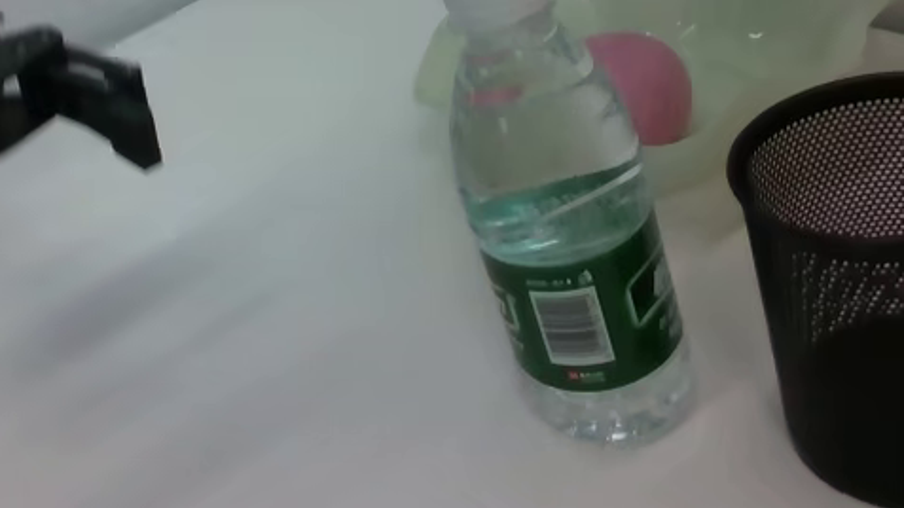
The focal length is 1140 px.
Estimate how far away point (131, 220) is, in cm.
65.2
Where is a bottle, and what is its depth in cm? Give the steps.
Location: (548, 162)
Endpoints: (467, 214), (642, 172)
Span in pixels = sqrt((642 - 467)^2 + (214 - 172)^2) = 180 px
Actual span ≈ 5.6 cm
Distance from the camera = focal length * actual span / span in pixels = 1140 * 5.6 / 180 = 35.5 cm
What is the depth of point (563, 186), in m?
0.35
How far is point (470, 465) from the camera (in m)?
0.41
